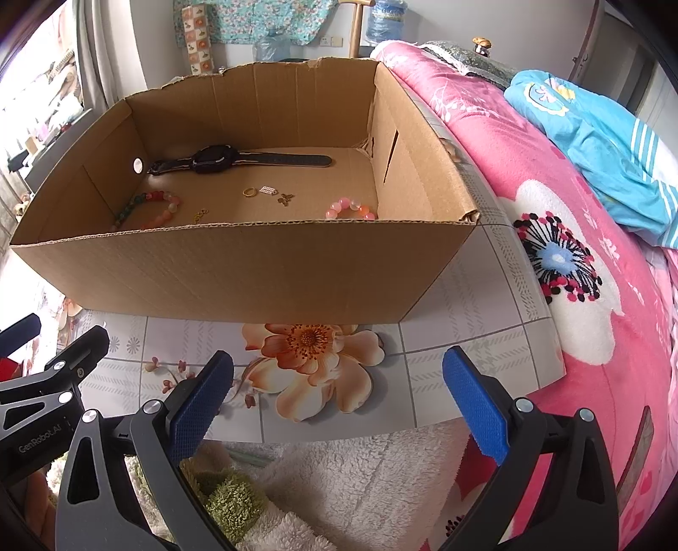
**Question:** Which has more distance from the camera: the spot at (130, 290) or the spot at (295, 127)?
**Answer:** The spot at (295, 127)

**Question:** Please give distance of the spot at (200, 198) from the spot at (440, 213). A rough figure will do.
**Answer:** 233 mm

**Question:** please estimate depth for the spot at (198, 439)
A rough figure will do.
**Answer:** 67 mm

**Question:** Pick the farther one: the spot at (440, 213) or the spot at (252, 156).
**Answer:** The spot at (252, 156)

